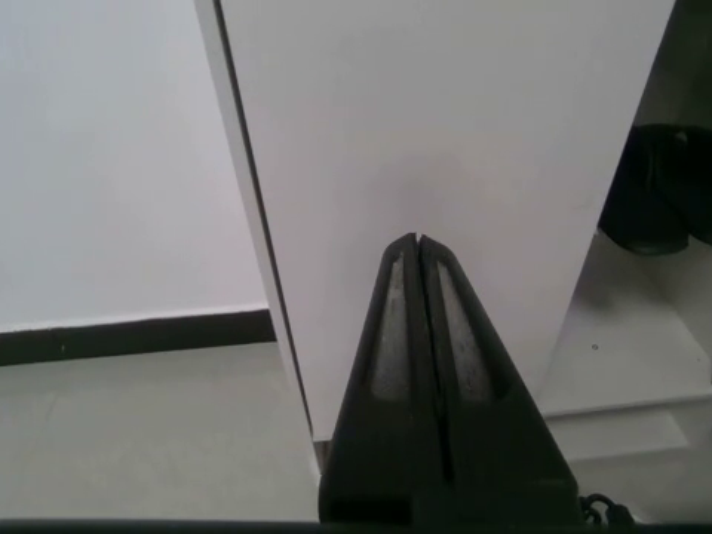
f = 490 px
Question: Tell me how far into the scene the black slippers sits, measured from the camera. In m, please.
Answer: ~0.438 m

